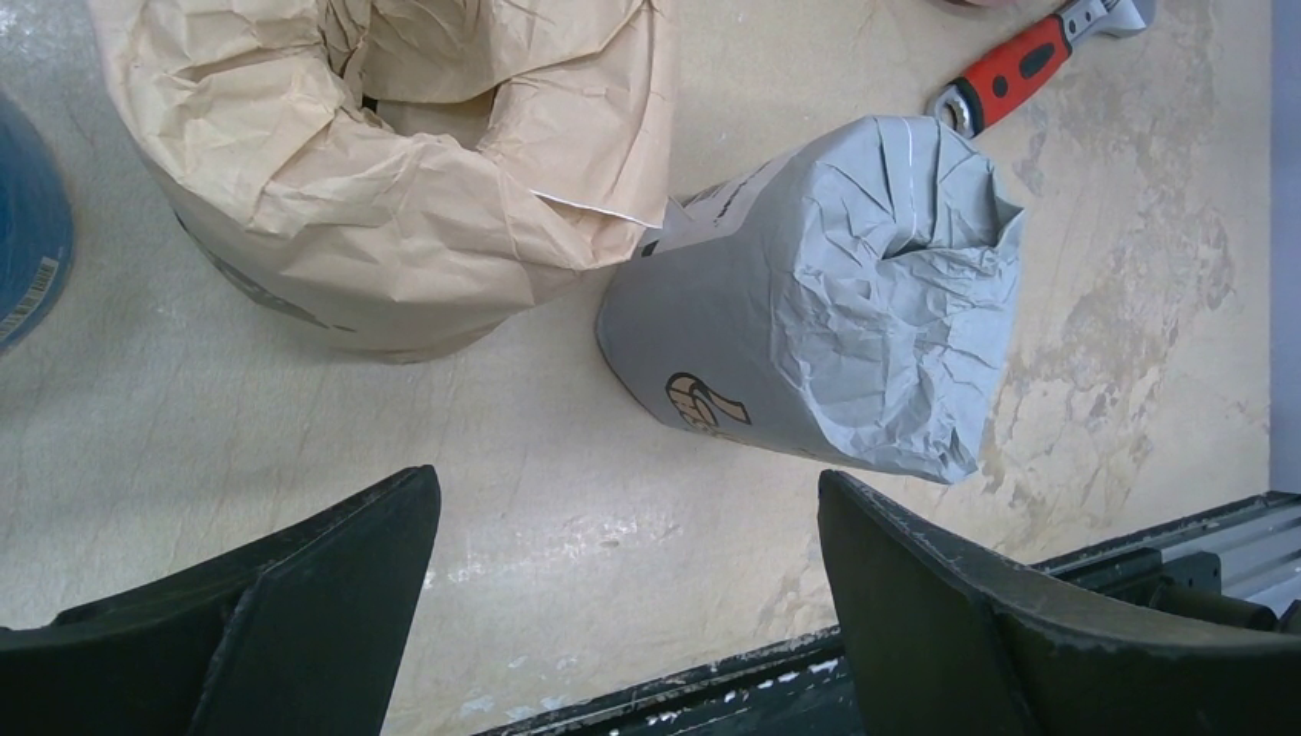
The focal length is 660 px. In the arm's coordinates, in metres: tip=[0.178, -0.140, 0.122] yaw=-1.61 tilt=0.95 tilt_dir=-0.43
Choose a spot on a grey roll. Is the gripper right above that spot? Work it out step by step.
Grey roll: at (829, 330)
Where the gripper would land: (490, 438)
Gap right in the image ~ 0.057 m
Gap up in the image ~ 0.036 m
Image right, in the arm's axes = (cos(yaw), sin(yaw)) = (cos(-1.61), sin(-1.61)) = (-0.039, -0.999)
Image up, in the arm's axes = (-sin(yaw), cos(yaw)) = (0.999, -0.039)
Move = gap right * image right + gap up * image up = 0.057 * (-0.039, -0.999) + 0.036 * (0.999, -0.039) = (0.034, -0.058) m
New position = tip + move = (0.178, -0.140) + (0.034, -0.058) = (0.212, -0.198) m
Distance to move = sqrt(0.034**2 + (-0.058)**2) = 0.067 m
Lined up (within 0.02 m)? 0.067 >= 0.02, so no
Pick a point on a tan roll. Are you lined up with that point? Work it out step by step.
Tan roll: at (384, 167)
Where the gripper would land: (490, 438)
Gap right in the image ~ -0.053 m
Gap up in the image ~ 0.058 m
Image right, in the arm's axes = (cos(yaw), sin(yaw)) = (cos(-1.61), sin(-1.61)) = (-0.039, -0.999)
Image up, in the arm's axes = (-sin(yaw), cos(yaw)) = (0.999, -0.039)
Move = gap right * image right + gap up * image up = -0.053 * (-0.039, -0.999) + 0.058 * (0.999, -0.039) = (0.060, 0.051) m
New position = tip + move = (0.178, -0.140) + (0.060, 0.051) = (0.238, -0.089) m
Distance to move = sqrt(0.060**2 + 0.051**2) = 0.079 m
Lined up (within 0.02 m)? 0.079 >= 0.02, so no
